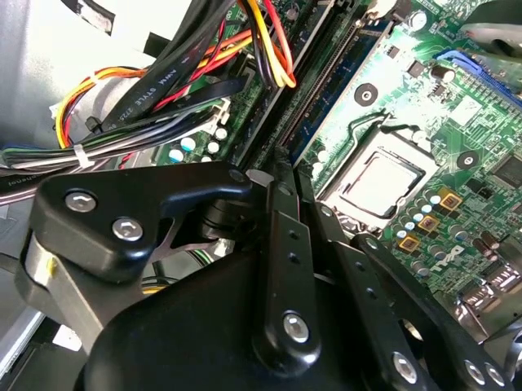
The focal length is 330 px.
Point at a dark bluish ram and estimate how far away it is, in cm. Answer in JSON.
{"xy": [367, 38], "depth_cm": 14.3}
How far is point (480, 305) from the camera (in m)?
0.233
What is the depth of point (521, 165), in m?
0.185
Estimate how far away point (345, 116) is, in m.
0.169
